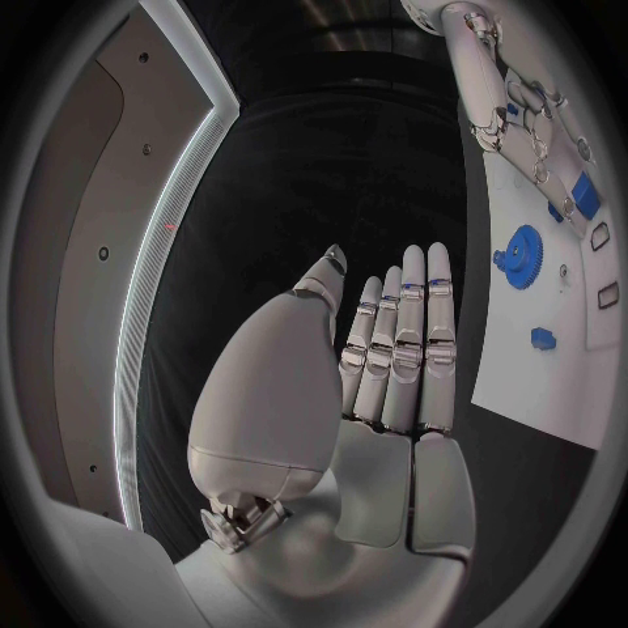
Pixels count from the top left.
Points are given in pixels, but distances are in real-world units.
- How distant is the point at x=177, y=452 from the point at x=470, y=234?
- 134 cm.
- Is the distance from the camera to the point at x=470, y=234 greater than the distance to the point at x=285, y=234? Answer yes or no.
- No.
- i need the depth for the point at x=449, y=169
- 53 cm.
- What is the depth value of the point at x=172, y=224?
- 94 cm.
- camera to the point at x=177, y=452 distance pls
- 66 cm.
